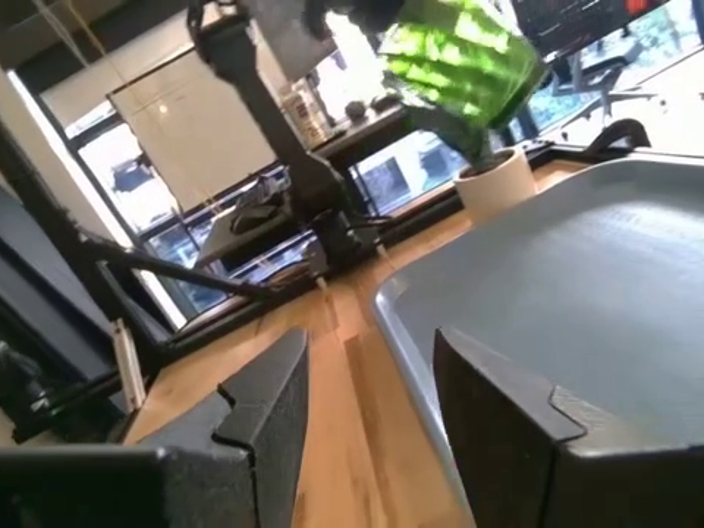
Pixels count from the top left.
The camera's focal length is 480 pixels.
the camera and point column 118, row 157 less than 2 m apart?
Answer: nope
Which of the two, point column 134, row 368 or point column 365, row 442, is further from the camera?
Answer: point column 134, row 368
camera to point column 75, row 352 distance pls
In m, please.
Answer: 2.765
I'd like the distance from the camera to point column 239, row 244. In m, please.
Answer: 1.171
Looking at this photo, would you say point column 354, row 239 is nearer to the camera than point column 694, row 434?
Answer: nope
Measure point column 134, row 368 to point column 118, row 157, straight line. In m, please.
Answer: 3.146
